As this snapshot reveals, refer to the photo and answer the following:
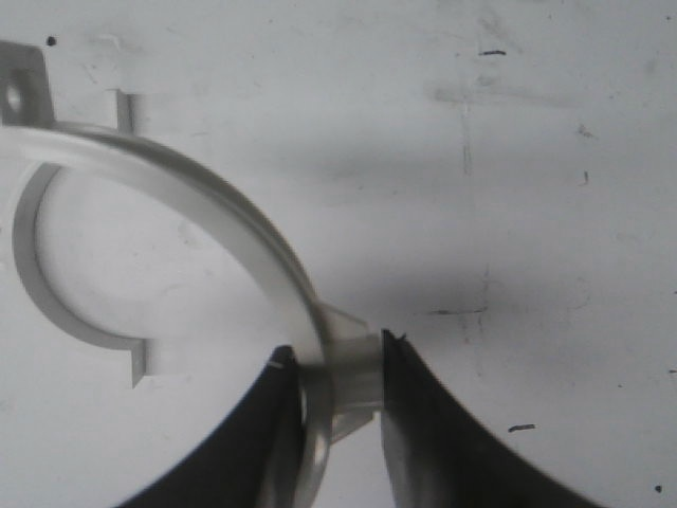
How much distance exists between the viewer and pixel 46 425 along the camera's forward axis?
0.29m

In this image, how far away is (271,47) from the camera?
11.04 inches

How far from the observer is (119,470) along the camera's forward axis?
0.29 meters

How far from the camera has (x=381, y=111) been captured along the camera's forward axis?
0.941 ft

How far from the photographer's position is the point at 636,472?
1.028ft

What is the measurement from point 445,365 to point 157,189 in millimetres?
240

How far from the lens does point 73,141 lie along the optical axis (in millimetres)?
95

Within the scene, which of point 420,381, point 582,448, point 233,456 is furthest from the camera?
point 582,448

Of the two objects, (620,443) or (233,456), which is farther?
(620,443)

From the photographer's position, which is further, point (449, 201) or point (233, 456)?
point (449, 201)

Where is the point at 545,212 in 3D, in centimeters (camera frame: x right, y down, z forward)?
(11.9, -1.7, 29.6)

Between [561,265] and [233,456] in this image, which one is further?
[561,265]

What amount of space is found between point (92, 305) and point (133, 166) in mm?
217

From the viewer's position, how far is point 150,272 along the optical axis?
286 millimetres

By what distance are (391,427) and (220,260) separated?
20.0 cm

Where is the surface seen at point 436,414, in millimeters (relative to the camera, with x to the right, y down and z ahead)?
(16, 27, 83)

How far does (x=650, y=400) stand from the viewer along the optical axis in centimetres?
31.0

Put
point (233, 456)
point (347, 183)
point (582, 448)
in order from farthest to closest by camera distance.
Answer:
point (582, 448), point (347, 183), point (233, 456)

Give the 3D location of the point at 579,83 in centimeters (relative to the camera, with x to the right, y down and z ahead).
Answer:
(13.5, -8.8, 29.1)

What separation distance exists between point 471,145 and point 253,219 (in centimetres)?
21.4

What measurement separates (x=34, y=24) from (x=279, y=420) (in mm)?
278

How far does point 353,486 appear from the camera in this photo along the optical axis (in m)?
0.30

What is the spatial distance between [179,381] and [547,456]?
21.8 cm
